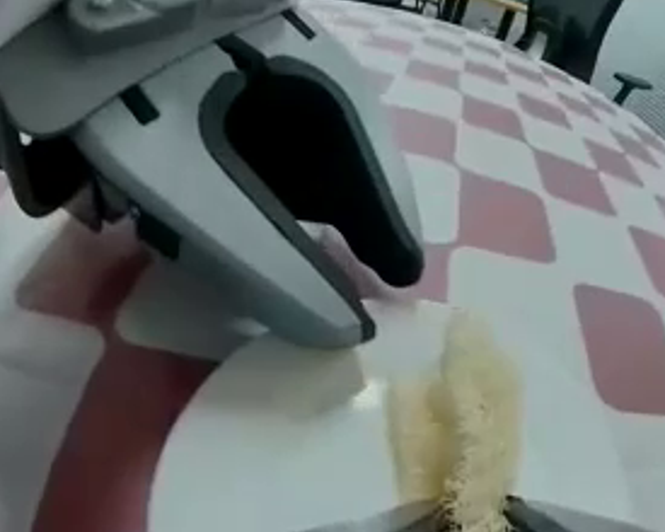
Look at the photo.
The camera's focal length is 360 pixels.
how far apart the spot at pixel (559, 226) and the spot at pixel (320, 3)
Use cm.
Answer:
I'd say 64.9 centimetres.
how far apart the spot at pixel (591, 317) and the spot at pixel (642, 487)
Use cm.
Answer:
I'd say 9.3 centimetres.
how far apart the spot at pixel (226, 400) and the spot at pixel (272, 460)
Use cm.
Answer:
I'd say 2.5 centimetres.
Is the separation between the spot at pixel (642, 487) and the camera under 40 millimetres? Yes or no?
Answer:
No
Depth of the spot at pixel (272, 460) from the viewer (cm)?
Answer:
It's 11.1 centimetres away.
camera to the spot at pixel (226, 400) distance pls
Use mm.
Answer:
The depth is 123 millimetres.
